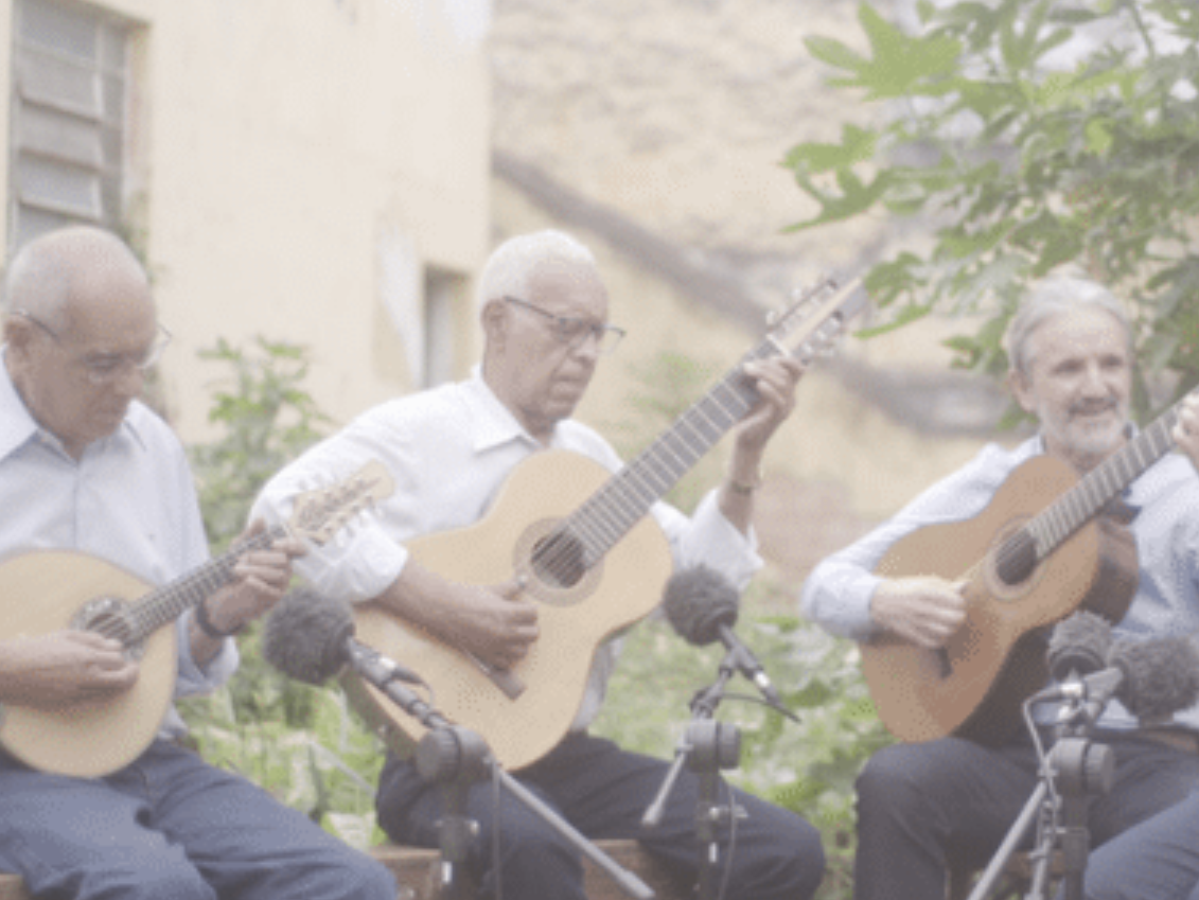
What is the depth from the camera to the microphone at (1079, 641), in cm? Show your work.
Edge pixels: (1079, 611), (1079, 677)
Physical size across the line of sight ~ 11.4 cm
Apparent size = 677 - 611 = 66 px
Focal length ~ 2100 px
Distance = focal length * physical size / apparent size = 2100 * 11.4 / 66 = 362.7 cm
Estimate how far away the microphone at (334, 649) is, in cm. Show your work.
Edge pixels: (290, 588), (421, 685)
Physical size across the line of sight ~ 29.8 cm
Apparent size = sqrt((421 - 290)**2 + (685 - 588)**2) = 163 px
Distance = focal length * physical size / apparent size = 2100 * 29.8 / 163 = 383.9 cm
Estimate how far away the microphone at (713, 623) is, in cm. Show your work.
Edge pixels: (664, 613), (798, 718)
Physical size across the line of sight ~ 33.3 cm
Apparent size = sqrt((798 - 664)**2 + (718 - 613)**2) = 170 px
Distance = focal length * physical size / apparent size = 2100 * 33.3 / 170 = 411.4 cm
